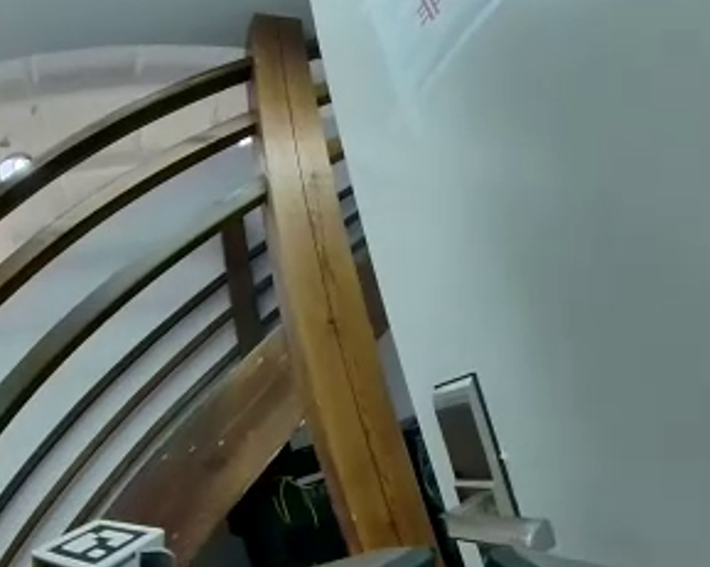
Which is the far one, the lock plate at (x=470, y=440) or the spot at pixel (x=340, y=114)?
the spot at pixel (x=340, y=114)
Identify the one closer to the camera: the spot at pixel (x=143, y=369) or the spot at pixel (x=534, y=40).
the spot at pixel (x=534, y=40)
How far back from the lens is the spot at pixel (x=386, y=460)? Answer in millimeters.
666mm
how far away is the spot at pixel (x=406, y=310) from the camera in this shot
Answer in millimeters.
426mm
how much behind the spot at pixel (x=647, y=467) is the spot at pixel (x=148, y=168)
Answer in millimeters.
671mm
